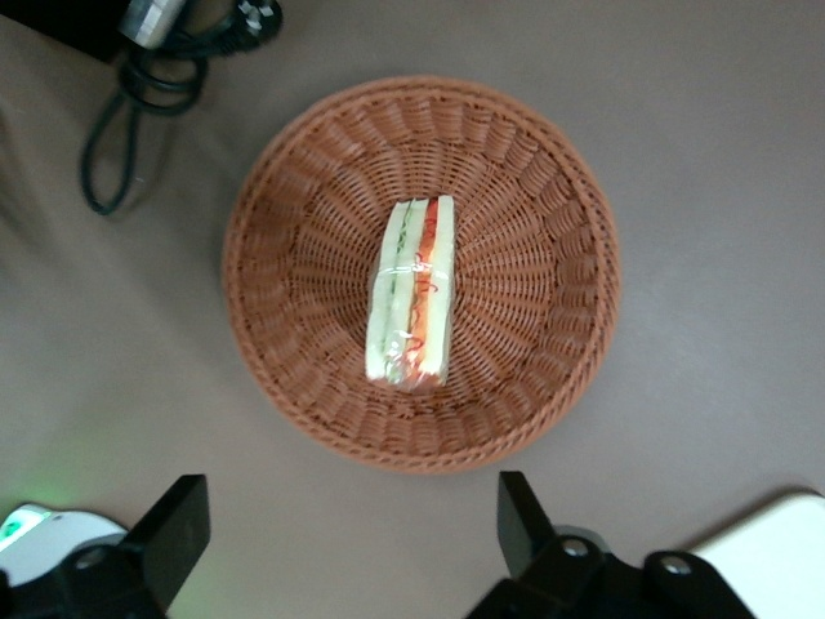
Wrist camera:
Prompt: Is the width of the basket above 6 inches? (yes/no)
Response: Yes

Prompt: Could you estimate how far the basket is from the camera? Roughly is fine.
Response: About 15 inches

